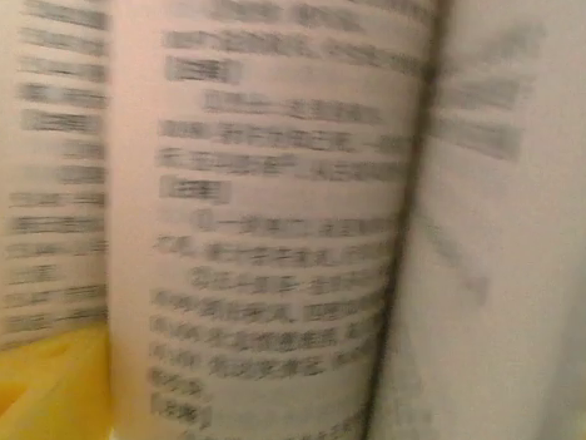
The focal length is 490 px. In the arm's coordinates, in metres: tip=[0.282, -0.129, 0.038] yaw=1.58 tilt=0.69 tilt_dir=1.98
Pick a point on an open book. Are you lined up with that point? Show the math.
Open book: pixel (272, 153)
Spot straight below the gripper: (272, 344)
Gap right in the image: about -0.012 m
Gap up in the image: about 0.040 m
Image right, in the arm's axes = (cos(yaw), sin(yaw)) = (cos(1.58), sin(1.58)) = (-0.009, 1.000)
Image up, in the arm's axes = (-sin(yaw), cos(yaw)) = (-1.000, -0.009)
Move = gap right * image right + gap up * image up = -0.012 * (-0.009, 1.000) + 0.040 * (-1.000, -0.009) = (-0.040, -0.012) m
Goal = tip + move = (0.282, -0.129) + (-0.040, -0.012) = (0.242, -0.141) m
Distance to move = sqrt((-0.040)^2 + (-0.012)^2) = 0.042 m
Lined up (within 0.02 m)? 0.042 >= 0.02, so no
